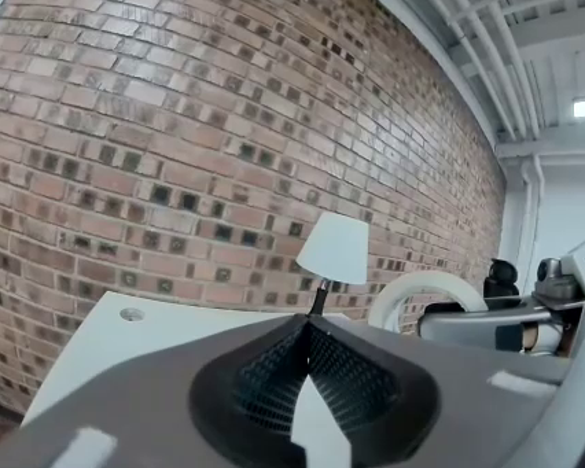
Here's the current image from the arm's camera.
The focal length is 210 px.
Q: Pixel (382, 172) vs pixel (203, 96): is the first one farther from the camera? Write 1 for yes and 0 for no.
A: 1
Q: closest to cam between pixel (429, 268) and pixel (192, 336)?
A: Pixel (192, 336).
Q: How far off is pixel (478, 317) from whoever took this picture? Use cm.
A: About 11 centimeters.
